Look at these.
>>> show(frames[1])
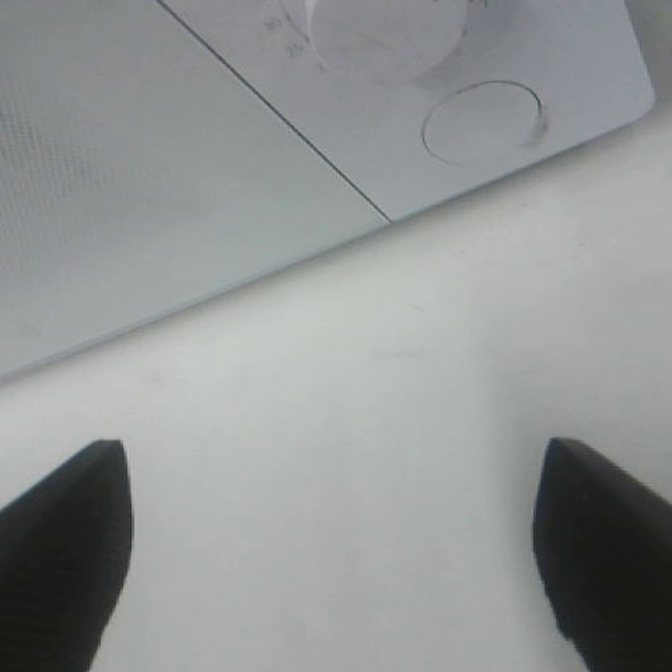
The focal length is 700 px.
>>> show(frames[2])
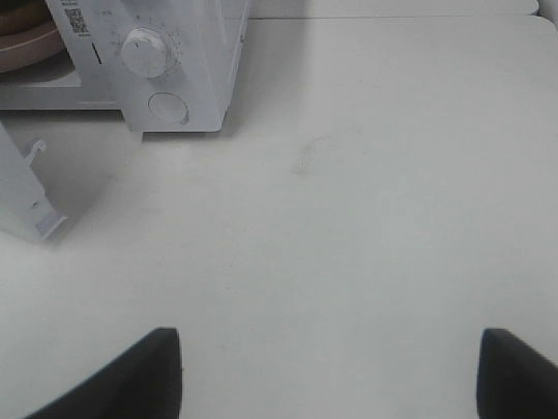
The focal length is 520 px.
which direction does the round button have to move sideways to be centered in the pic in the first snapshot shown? Left
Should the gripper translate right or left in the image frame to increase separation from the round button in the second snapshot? Right
